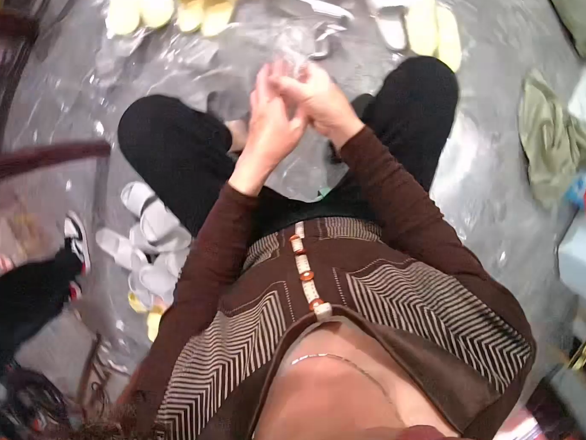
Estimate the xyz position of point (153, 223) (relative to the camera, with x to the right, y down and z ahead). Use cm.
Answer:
(-45.2, 1.5, 76.7)

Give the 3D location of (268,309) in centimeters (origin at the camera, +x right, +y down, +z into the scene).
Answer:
(-2.3, 8.5, 23.7)

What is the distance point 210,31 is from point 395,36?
24.48 inches

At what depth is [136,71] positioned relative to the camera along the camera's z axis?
694 mm

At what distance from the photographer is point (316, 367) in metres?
0.177

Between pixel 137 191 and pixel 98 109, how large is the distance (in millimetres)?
380

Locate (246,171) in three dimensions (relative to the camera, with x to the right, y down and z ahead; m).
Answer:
(-0.060, -0.063, 0.330)

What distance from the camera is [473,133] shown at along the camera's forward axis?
27.92 inches

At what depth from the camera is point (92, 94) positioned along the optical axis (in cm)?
69.3

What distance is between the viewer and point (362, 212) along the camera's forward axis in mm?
369

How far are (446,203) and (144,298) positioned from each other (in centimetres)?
115.0

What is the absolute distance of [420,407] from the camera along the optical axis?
0.404 ft

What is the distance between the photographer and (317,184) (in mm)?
821

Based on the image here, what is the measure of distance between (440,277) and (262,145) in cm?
25.1

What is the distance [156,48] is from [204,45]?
179mm

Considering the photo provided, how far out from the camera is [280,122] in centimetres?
31.6

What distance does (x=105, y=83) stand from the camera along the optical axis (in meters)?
0.683

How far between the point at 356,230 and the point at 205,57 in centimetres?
73.5
